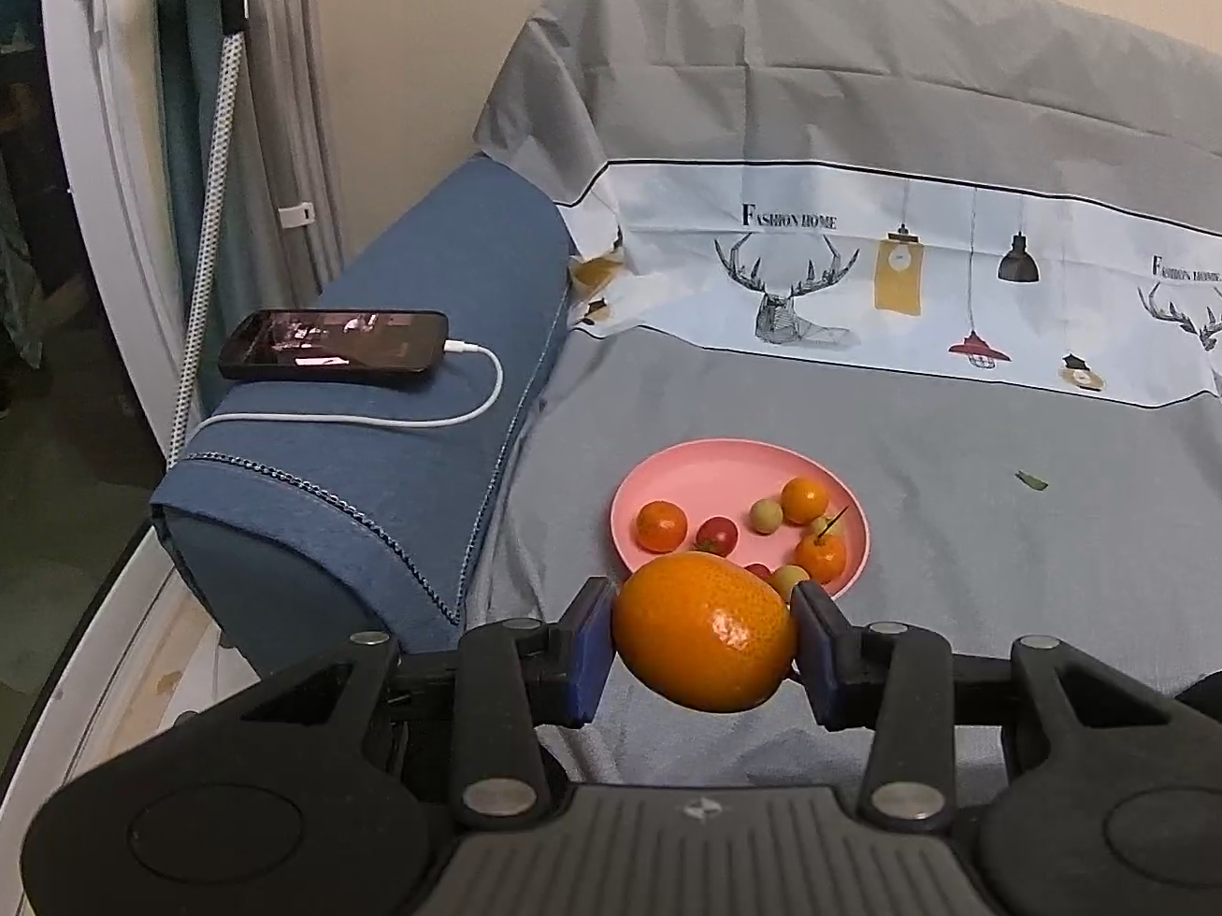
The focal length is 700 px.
Which border of the frame, left or right, lies furthest from the phone?
right
Of the phone or the smooth oval orange fruit seen at column 703, row 630, which one would someone be wrong to call the one on the left in this photo?
the smooth oval orange fruit
If a portrait-mode effect kept the foreground crisp and blurred the background, which of the smooth oval orange fruit seen at column 703, row 630 or the phone would end up blurrier?
the phone
